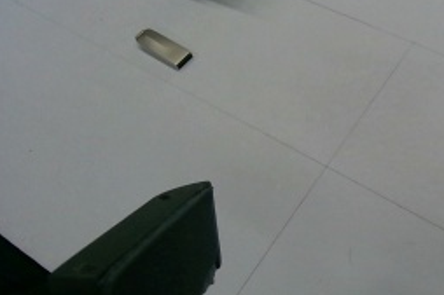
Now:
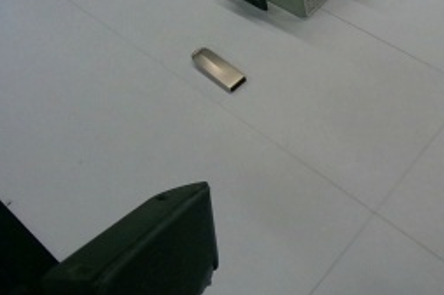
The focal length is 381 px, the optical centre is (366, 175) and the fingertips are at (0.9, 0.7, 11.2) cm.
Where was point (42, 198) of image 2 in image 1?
out of view
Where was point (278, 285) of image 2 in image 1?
[239, 244]
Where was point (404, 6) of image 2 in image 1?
out of view
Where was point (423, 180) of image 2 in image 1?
[371, 132]
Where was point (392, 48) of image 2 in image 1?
[334, 13]
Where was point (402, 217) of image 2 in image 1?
[353, 167]
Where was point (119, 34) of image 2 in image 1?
[59, 23]
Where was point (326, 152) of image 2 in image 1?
[276, 116]
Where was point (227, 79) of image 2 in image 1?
[173, 57]
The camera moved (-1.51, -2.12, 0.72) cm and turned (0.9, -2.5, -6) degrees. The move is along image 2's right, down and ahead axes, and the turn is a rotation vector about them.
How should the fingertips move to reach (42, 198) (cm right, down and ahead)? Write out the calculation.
In image 1: out of view, so can't triangulate
Depth ≈ 19.5 cm
Right of the camera = (x - centre x) * depth / focal length = (42 - 366) * 19.5 / 381 = -16.6 cm
Down from the camera = (y - centre y) * depth / focal length = (198 - 175) * 19.5 / 381 = 1.2 cm
From the fingertips = (right, down, depth) - fingertips = (-16.6, 1.2, 19.5) - (0.9, 0.7, 11.2) = (-17.5, 0.5, 8.3) cm
Between the fingers? no
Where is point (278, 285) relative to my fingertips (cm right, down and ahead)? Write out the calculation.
In image 1: (239, 244)
Lens distortion: small
With the camera's turn undone = (239, 244) rotated by (-0.9, 2.5, 6) degrees = (250, 237)
Disparity in y = 237 - 285 = -48 px
Pixels from centre = 237 - 175 = 62 px
Depth = (focal length * move down - pixels from centre * move ahead) / disparity = (381 * (-2.12) - 62 * 0.72) / (-48) = (-807.72 - 44.64) / (-48) = -852.36 / (-48) = 17.8 cm
Right of the camera = (x - centre x) * depth / focal length = (278 - 366) * 17.8 / 381 = -4.1 cm
Down from the camera = (y - centre y) * depth / focal length = (285 - 175) * 17.8 / 381 = 5.1 cm
From the fingertips = (right, down, depth) - fingertips = (-4.1, 5.1, 17.8) - (0.9, 0.7, 11.2) = (-5.0, 4.4, 6.6) cm
Between the fingers? no
